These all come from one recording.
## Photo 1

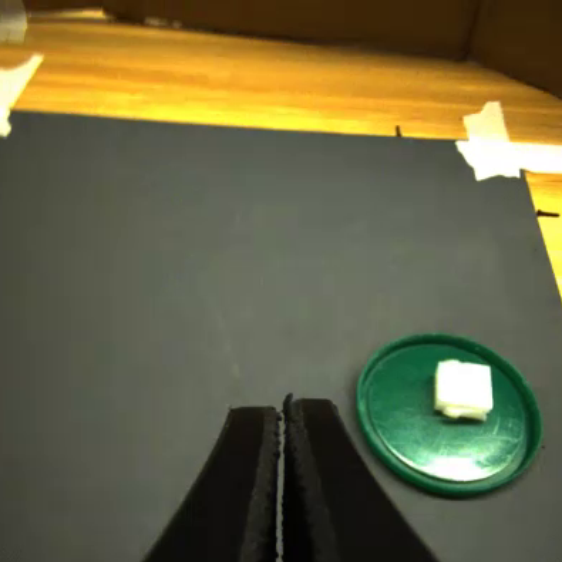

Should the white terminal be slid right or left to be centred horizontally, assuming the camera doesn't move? Left
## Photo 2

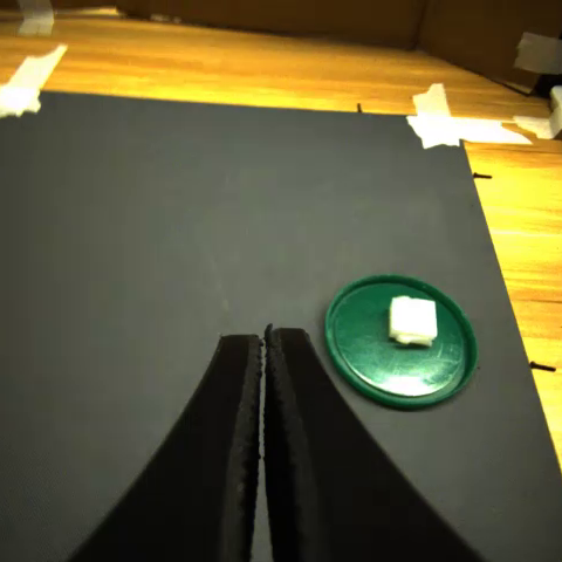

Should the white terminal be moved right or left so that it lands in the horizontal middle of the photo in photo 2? Left
